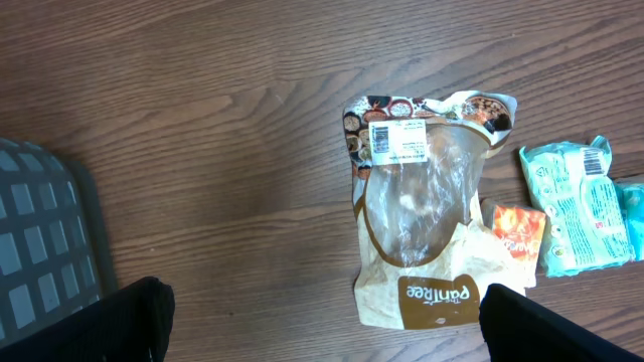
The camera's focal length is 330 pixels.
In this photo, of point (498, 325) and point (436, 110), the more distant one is point (436, 110).
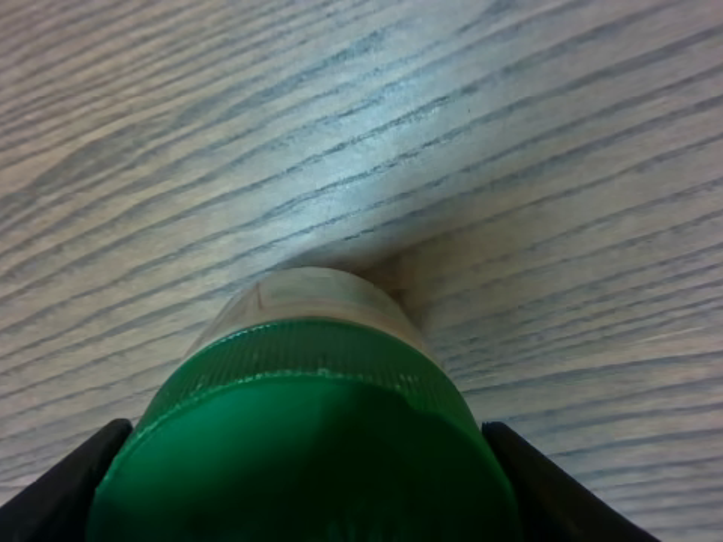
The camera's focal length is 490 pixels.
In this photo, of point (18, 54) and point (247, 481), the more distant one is point (18, 54).
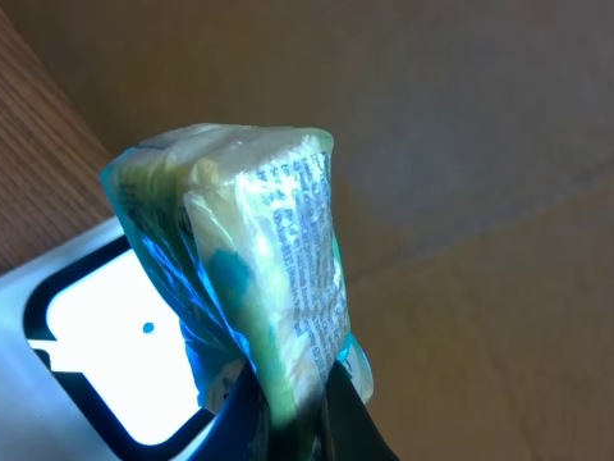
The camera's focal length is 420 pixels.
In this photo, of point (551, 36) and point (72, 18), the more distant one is point (72, 18).
